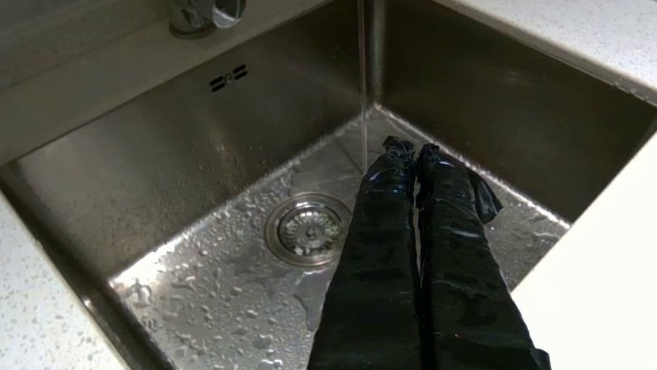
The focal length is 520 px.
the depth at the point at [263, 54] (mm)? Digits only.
619
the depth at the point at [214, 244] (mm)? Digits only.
653
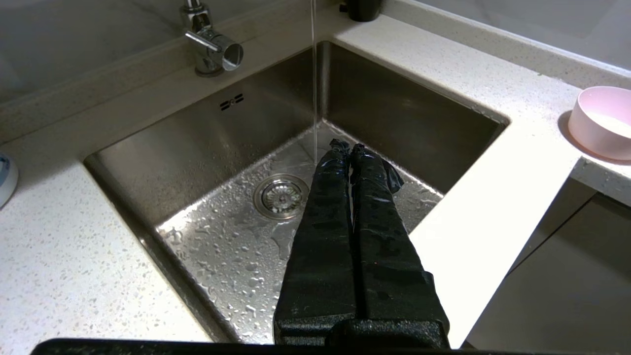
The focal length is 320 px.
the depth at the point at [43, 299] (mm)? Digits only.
315
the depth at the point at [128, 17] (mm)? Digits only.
487
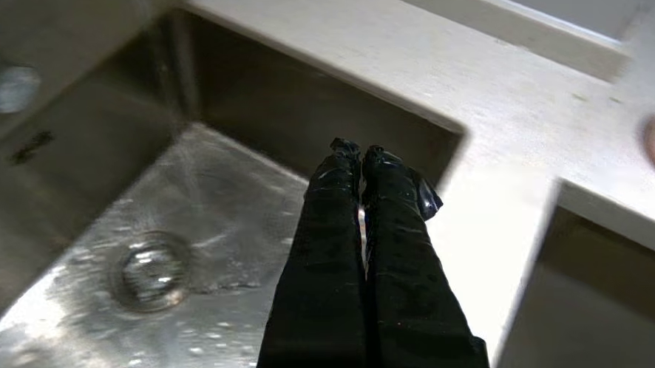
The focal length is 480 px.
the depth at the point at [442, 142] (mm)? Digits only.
554
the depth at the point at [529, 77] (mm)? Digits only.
585
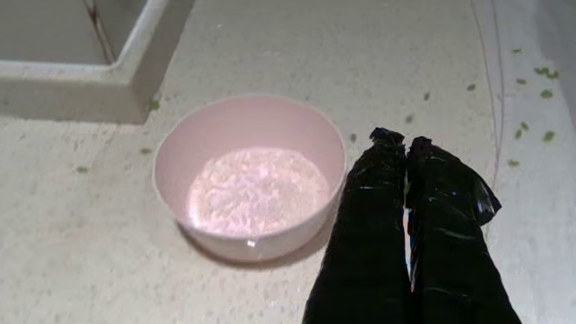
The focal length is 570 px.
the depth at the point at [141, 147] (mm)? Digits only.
439
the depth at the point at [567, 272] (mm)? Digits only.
334
